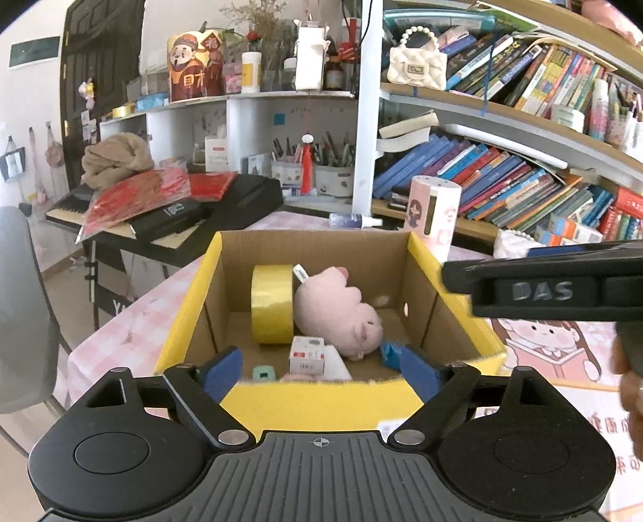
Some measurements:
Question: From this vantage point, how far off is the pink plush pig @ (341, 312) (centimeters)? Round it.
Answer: 31

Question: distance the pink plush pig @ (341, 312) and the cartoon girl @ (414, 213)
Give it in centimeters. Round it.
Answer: 23

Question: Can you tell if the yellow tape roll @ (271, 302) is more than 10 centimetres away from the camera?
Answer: yes

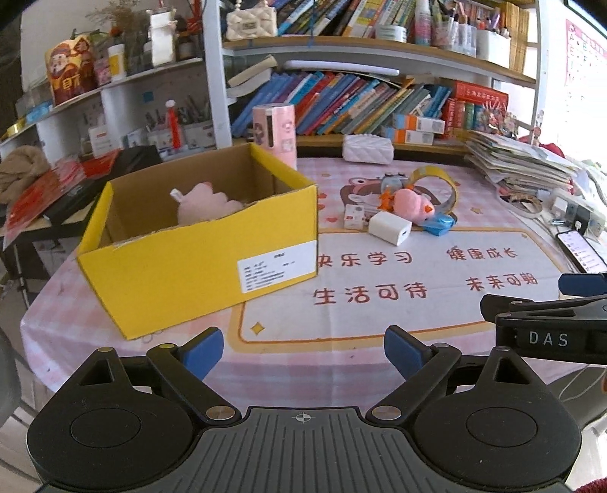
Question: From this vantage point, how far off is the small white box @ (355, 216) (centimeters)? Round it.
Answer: 42

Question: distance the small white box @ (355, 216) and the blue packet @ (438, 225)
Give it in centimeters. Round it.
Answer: 13

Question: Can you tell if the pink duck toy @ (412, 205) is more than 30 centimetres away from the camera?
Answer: yes

